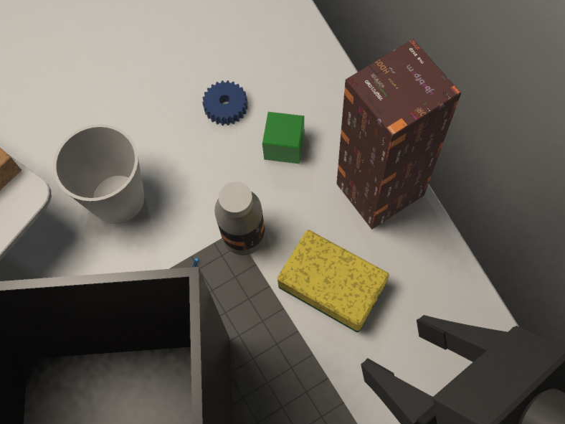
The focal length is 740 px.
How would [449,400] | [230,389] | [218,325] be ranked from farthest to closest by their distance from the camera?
[230,389], [218,325], [449,400]

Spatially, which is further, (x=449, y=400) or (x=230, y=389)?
(x=230, y=389)

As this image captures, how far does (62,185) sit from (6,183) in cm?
5.0

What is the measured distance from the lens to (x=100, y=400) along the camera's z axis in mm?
692

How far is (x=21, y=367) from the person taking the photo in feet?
2.265

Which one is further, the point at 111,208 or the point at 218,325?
the point at 111,208

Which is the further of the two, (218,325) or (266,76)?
(266,76)

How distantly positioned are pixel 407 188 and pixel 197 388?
31.7cm

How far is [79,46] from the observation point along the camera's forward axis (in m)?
0.848

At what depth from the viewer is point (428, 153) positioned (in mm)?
656

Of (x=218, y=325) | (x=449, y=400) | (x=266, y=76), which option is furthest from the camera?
(x=266, y=76)

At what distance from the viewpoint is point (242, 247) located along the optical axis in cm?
72.4

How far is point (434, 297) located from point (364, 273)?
78 millimetres

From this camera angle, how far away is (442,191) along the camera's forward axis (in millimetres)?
1349

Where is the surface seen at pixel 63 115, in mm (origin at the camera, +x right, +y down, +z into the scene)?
(-240, -105, 814)

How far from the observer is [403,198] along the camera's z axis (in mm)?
726

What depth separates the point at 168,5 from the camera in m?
0.866

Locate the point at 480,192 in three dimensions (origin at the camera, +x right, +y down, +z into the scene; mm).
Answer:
(318, -31, 1194)

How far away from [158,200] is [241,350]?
0.594 ft

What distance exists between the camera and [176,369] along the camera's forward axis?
0.701 metres

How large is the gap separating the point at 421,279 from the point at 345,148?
0.155m

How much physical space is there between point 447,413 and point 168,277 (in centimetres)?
21.4

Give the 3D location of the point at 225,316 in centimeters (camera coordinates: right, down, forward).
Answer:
(-5.5, 10.1, 72.2)
